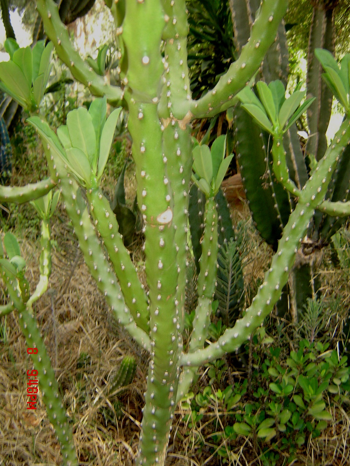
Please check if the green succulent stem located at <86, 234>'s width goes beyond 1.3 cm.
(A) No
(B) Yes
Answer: B
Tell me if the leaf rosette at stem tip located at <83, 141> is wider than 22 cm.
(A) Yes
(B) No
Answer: B
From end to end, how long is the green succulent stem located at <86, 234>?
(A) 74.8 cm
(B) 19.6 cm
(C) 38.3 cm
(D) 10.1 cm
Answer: C
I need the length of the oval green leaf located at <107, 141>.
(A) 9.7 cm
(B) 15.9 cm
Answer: A
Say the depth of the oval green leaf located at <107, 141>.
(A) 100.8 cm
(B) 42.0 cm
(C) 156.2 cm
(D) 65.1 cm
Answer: D
